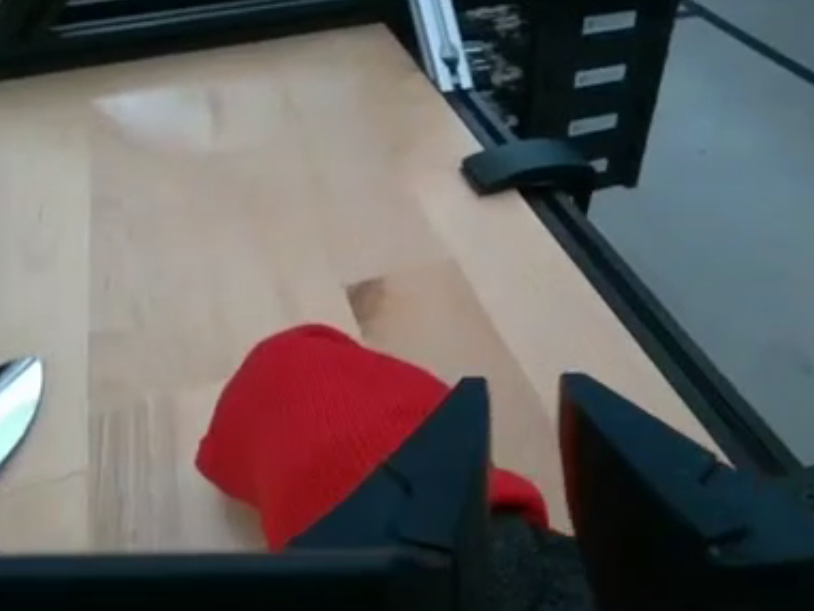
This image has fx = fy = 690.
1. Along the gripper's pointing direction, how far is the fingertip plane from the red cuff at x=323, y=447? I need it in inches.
1.3 in.
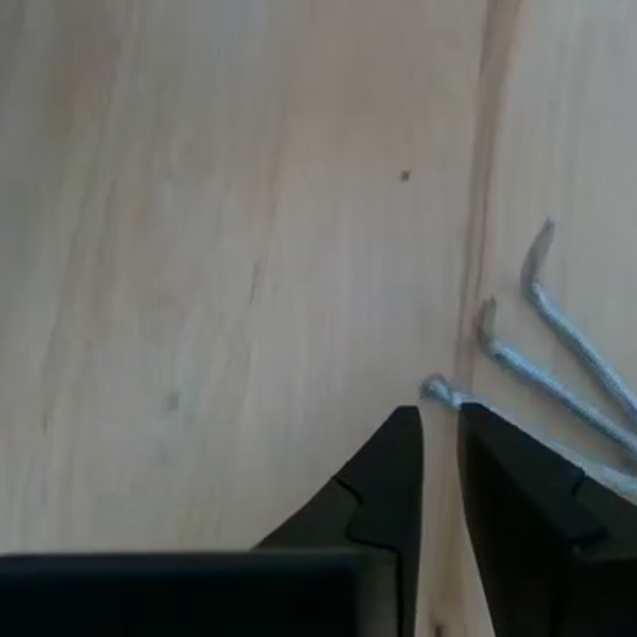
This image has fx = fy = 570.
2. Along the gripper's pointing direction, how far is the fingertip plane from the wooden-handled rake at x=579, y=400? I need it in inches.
0.6 in.
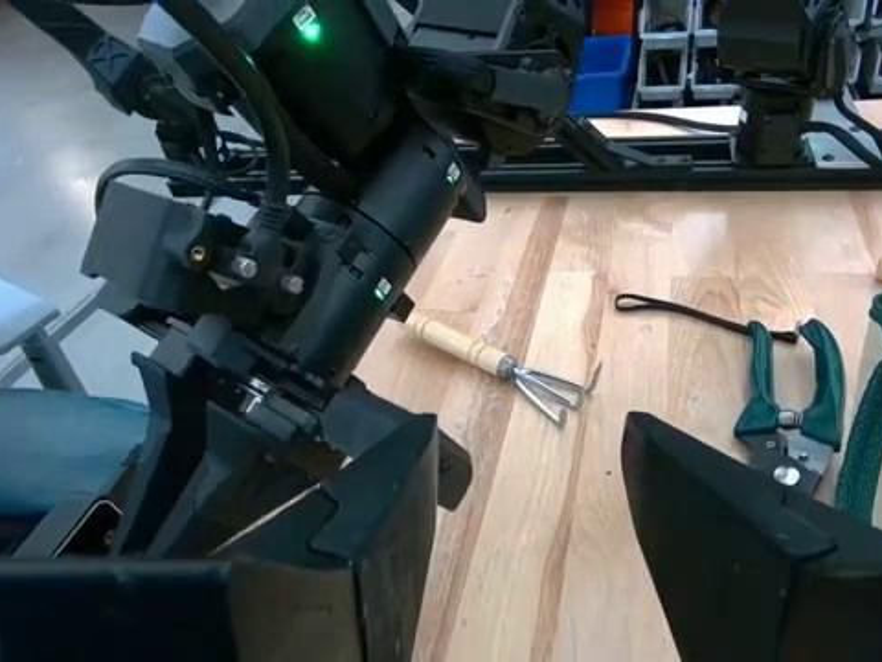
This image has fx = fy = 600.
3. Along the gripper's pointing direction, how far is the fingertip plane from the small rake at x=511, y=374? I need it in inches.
10.4 in.
